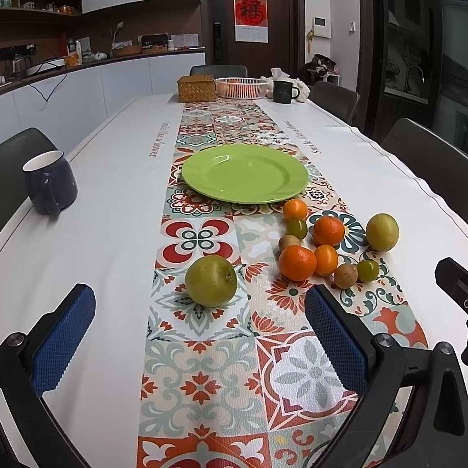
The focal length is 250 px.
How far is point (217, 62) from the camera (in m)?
2.222
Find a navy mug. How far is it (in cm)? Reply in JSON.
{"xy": [50, 183], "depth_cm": 35.2}
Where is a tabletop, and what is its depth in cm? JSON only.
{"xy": [104, 198], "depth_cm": 41.7}
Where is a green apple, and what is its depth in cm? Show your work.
Pixel: (211, 281)
Edge pixels: (211, 254), (211, 307)
Span in the image = 307 - 254 = 53 px
Physical span ≈ 4.9 cm
Depth = focal length × physical span / span in the image = 250 × 4.9 / 53 = 23.1 cm
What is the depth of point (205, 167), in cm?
46.4
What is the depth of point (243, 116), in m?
0.797
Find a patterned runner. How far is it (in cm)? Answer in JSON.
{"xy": [203, 380], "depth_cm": 17.9}
